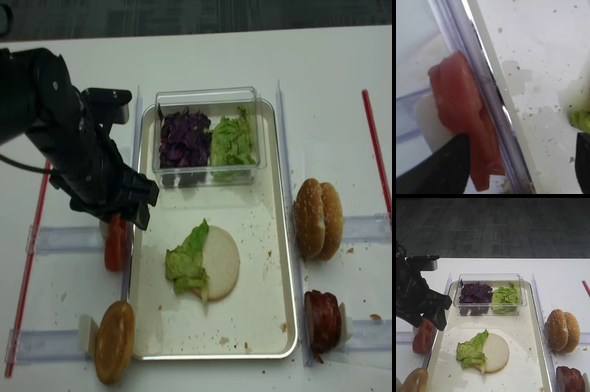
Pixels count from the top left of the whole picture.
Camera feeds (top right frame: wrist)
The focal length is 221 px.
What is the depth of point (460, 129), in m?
0.13
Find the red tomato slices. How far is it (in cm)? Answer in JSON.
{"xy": [460, 113], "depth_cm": 12.1}
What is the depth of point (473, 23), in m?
0.17
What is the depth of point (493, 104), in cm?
18.8
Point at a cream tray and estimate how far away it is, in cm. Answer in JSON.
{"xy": [532, 106], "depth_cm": 19.6}
